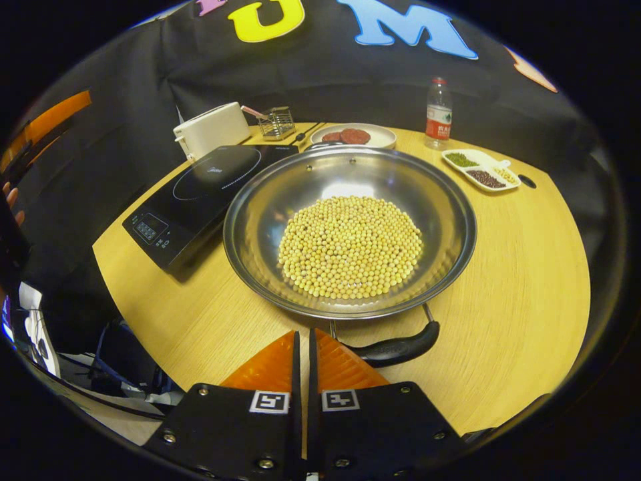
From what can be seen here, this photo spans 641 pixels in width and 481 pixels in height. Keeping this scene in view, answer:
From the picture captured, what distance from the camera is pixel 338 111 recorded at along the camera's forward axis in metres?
0.573

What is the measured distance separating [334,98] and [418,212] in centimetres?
54.5

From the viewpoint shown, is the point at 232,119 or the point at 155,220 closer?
the point at 155,220

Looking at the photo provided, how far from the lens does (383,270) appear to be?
0.222 meters

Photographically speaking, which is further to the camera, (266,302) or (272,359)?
(266,302)

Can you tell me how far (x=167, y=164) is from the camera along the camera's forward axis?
81.1 centimetres

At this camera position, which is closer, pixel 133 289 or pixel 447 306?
pixel 447 306

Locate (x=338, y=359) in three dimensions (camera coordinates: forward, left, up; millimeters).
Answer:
(103, -12, -75)

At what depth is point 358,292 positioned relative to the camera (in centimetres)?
21.0

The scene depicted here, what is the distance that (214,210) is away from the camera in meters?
0.278

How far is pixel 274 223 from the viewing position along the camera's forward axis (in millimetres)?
272

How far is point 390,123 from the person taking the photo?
537 mm

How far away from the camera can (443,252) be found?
201 mm

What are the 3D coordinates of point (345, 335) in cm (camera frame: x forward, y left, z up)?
(18.9, -2.6, -10.5)

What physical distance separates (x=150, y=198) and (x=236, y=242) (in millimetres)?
319

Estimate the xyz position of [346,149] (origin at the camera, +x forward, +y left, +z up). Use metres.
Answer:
(0.292, -0.042, 0.153)

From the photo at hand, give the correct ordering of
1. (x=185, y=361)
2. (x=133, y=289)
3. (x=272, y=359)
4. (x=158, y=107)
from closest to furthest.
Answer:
(x=272, y=359), (x=185, y=361), (x=133, y=289), (x=158, y=107)

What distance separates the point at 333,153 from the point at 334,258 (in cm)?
17.9

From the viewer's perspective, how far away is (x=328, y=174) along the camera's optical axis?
1.001ft

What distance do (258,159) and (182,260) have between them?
0.840 feet

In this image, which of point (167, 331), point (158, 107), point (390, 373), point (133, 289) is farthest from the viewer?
point (158, 107)

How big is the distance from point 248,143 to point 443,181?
56.8 cm

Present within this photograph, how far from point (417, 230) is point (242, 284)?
23.2 centimetres
